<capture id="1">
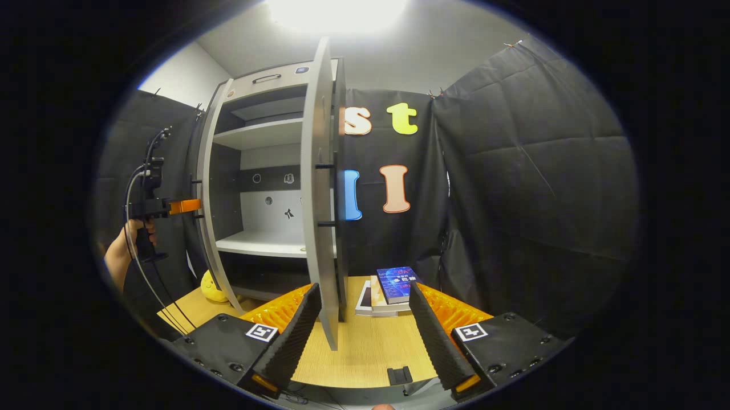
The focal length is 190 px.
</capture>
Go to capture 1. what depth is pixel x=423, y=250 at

0.479 metres.

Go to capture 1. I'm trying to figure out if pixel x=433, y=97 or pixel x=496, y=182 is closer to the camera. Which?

Pixel x=496, y=182 is closest.

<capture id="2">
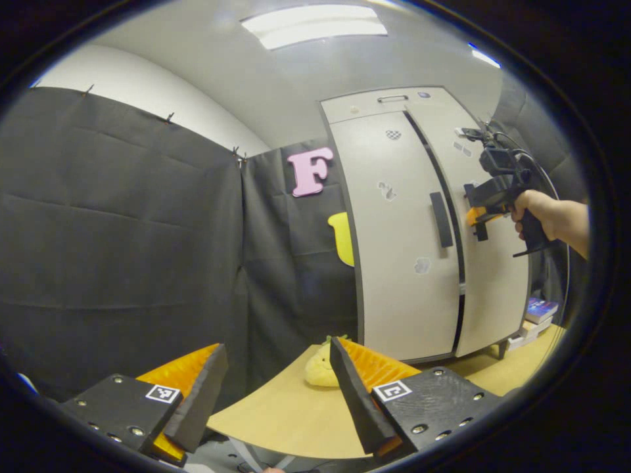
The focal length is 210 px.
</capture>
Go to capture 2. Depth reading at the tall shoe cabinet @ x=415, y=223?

I'd estimate 0.482 metres.

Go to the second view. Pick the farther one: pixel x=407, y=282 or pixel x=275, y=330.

The farther one is pixel x=275, y=330.

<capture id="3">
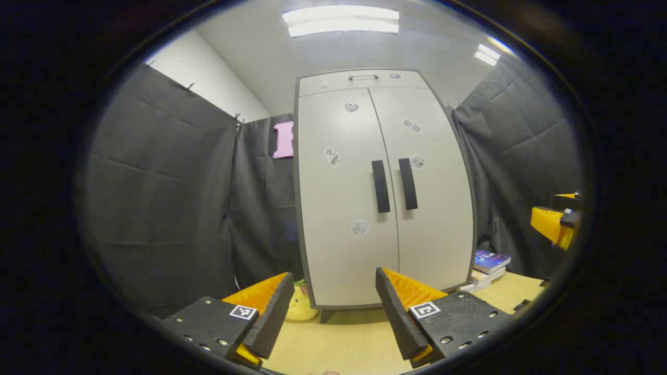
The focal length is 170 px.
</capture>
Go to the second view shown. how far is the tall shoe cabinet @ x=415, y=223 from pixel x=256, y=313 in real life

Best guess: 1.048 metres.

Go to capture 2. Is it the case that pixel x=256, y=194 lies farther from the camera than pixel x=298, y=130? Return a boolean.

false

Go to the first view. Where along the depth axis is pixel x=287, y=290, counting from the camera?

The camera is 0.255 metres from pixel x=287, y=290.

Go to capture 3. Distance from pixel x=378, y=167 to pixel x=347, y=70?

Estimated: 0.510 metres.

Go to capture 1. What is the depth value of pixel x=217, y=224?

Roughly 0.236 metres.

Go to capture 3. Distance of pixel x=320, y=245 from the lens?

It's 0.430 metres away.

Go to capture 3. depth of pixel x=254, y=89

It's 1.650 metres away.

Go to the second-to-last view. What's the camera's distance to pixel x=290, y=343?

Around 1.097 metres.

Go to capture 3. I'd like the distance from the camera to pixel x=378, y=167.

About 0.430 metres.

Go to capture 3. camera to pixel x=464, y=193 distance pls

0.370 metres or so.

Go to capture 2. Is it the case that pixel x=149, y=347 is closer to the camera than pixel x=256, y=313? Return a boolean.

true

